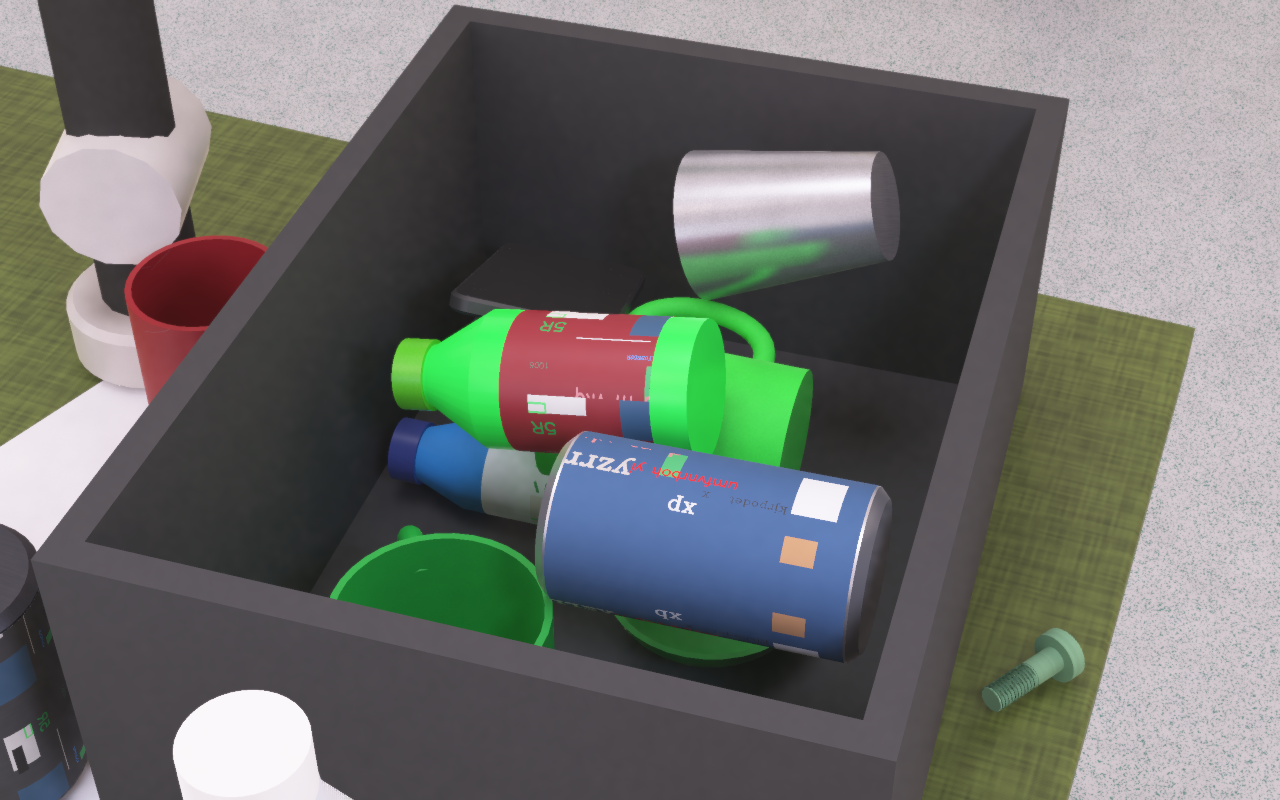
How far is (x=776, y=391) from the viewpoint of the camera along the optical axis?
32.43 inches

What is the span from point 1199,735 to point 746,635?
3.398 feet

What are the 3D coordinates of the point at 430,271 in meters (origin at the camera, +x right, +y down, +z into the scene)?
(-0.103, -0.063, 0.961)

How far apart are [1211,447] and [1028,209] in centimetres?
115.8

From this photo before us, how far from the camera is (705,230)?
33.90 inches

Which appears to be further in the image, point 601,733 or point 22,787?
point 22,787

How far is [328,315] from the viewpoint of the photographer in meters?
0.85

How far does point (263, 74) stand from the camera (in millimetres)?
2440

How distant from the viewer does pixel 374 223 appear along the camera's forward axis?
0.88 metres

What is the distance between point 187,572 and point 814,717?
0.715 ft

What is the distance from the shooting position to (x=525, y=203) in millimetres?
1008

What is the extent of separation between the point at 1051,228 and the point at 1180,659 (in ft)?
2.10

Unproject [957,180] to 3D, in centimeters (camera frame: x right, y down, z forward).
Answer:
(14.9, -10.3, 92.2)

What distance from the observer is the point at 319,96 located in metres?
2.40

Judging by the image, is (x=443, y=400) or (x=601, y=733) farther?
(x=443, y=400)

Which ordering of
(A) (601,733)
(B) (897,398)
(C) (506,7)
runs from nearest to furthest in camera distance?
1. (A) (601,733)
2. (B) (897,398)
3. (C) (506,7)

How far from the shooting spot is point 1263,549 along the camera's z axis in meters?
1.80
